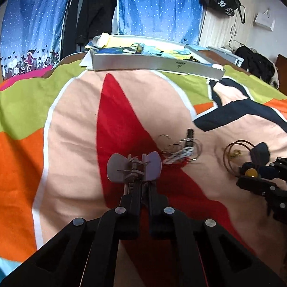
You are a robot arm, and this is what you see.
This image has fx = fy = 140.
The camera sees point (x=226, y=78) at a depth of 0.353 metres.
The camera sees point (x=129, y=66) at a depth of 0.238 metres.
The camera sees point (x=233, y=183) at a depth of 0.158 metres.
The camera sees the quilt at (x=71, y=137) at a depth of 0.170 metres.
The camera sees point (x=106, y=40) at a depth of 0.325 metres.
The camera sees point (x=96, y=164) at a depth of 0.165 metres.
